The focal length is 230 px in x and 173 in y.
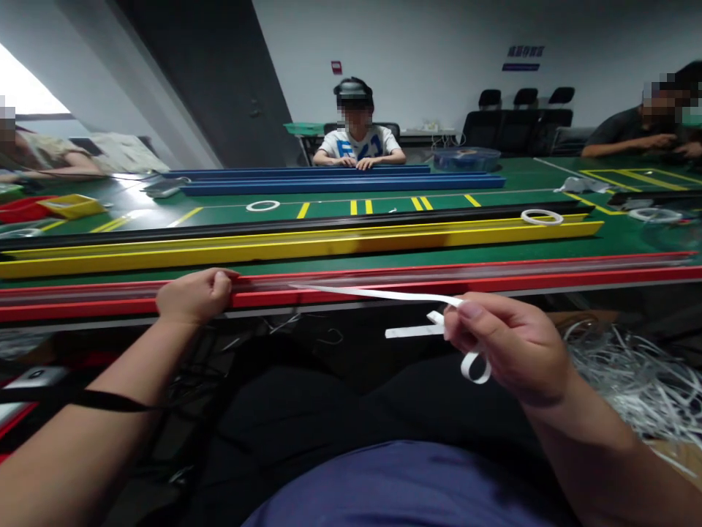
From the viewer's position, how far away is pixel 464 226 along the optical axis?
20.39 inches

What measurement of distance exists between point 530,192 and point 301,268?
94.0 centimetres

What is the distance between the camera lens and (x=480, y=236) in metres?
0.492

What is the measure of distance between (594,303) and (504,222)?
1366 mm

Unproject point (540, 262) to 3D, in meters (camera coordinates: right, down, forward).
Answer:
(0.379, -0.002, 0.390)

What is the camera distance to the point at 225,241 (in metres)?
0.627

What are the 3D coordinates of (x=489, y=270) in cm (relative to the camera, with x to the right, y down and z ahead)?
(27.6, 1.8, 41.0)

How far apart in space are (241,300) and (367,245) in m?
0.280

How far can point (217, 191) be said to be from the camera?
105.2 cm

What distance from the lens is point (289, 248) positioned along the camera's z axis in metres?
0.578

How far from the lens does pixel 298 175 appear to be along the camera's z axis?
1.154m

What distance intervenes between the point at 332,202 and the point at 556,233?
2.393 feet

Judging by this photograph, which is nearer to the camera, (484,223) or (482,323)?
(482,323)

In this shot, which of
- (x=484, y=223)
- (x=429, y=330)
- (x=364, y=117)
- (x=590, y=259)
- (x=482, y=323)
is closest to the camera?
(x=482, y=323)

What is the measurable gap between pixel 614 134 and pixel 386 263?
1.899 m

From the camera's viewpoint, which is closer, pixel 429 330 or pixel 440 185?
pixel 429 330

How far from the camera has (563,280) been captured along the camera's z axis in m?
0.380

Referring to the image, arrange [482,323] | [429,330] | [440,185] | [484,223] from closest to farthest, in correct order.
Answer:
[482,323] < [429,330] < [484,223] < [440,185]

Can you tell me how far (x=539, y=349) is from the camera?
0.122m

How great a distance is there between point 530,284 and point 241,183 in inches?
48.01

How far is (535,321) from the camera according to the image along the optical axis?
0.440ft

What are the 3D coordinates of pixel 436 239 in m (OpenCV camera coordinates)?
(0.201, -0.076, 0.503)

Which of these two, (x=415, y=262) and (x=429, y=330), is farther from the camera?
(x=415, y=262)
